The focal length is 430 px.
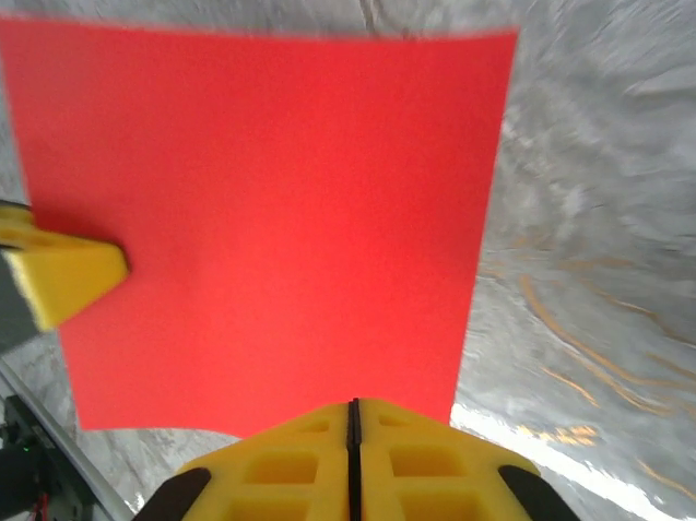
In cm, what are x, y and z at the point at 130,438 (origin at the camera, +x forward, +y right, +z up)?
(30.8, -15.8, -12.9)

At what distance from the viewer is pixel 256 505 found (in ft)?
0.191

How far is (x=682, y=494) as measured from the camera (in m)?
0.114

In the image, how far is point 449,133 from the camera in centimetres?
14.7

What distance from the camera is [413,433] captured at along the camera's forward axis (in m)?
0.074

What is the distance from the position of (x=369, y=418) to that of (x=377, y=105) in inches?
4.57

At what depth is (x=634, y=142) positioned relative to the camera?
116mm

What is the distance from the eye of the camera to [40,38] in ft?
0.502

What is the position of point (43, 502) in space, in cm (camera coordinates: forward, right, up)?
(39.3, -28.2, -22.4)

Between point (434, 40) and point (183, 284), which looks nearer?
point (434, 40)

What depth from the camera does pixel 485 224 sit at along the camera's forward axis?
143 mm

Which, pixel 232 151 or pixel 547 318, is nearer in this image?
pixel 547 318

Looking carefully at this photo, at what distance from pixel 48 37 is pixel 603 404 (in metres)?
0.223

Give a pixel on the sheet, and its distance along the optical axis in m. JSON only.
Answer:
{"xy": [273, 206], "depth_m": 0.173}

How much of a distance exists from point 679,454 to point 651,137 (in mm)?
86

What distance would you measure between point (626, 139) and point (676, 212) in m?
0.024

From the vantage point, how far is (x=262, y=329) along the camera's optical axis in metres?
0.189

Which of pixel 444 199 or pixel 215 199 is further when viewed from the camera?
pixel 215 199
